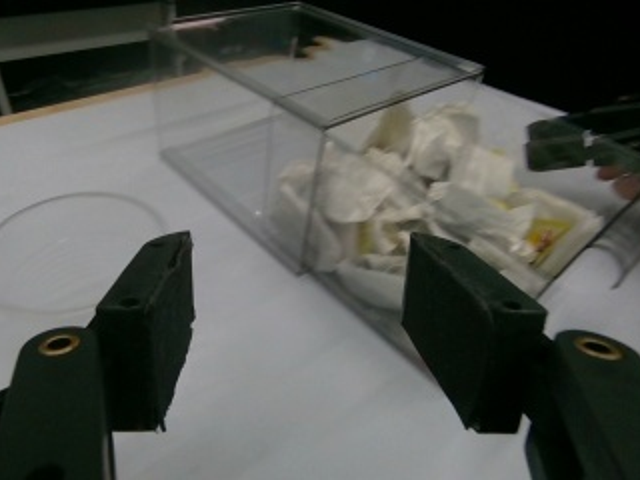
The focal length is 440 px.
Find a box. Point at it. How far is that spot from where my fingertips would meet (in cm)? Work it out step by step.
Where the fingertips would meet: pixel (295, 269), depth ≈ 11.4 cm
Box: pixel (339, 133), depth ≈ 23.7 cm
Ahead = object depth − fingertip depth = 23.7 − 11.4 = 12.3 cm
Right of the fingertips ≈ 3.4 cm
Down from the fingertips ≈ -6.6 cm
Straight-line distance = √(ahead² + right² + down²) = √(12.3² + 3.4² + (-6.6)²) = 14.4 cm
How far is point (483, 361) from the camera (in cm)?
7.1
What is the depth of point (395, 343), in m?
0.257
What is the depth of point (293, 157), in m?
0.256
